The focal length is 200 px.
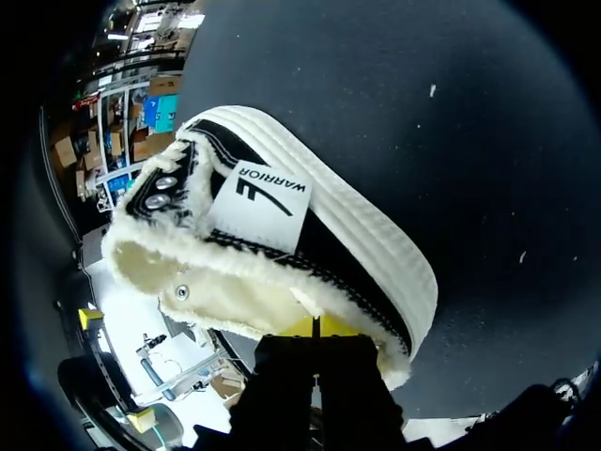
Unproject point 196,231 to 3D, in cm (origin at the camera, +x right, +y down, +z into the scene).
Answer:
(-4.6, -0.4, 6.9)

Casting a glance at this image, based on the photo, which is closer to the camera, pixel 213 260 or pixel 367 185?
pixel 213 260

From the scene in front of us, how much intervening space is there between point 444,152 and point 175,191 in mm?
123

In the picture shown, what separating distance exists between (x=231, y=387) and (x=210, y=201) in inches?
68.59

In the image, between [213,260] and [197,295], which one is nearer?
[213,260]

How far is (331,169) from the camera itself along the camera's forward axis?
4.05 inches

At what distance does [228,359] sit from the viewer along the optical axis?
1.10 meters

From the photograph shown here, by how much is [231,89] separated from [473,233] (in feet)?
0.73

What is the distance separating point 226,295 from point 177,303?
36 mm

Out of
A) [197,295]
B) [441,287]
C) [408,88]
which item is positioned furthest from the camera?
[197,295]

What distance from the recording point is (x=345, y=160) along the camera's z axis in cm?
9.8

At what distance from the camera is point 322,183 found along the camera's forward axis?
0.10 metres

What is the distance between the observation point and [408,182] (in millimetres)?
80

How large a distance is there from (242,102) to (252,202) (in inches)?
4.79

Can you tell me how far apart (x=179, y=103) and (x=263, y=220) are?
1.401 feet

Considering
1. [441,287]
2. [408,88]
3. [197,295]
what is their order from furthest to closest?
1. [197,295]
2. [441,287]
3. [408,88]

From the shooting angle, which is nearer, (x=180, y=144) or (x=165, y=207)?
(x=165, y=207)

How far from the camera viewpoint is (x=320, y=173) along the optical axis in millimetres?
100

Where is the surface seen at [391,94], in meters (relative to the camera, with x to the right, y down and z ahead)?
(0.036, -0.067, 0.067)

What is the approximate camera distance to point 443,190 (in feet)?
0.23

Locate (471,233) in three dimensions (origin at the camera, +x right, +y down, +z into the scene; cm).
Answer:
(7.0, -0.3, 6.7)

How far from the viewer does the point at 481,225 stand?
0.06 m

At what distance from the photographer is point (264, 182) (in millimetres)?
88
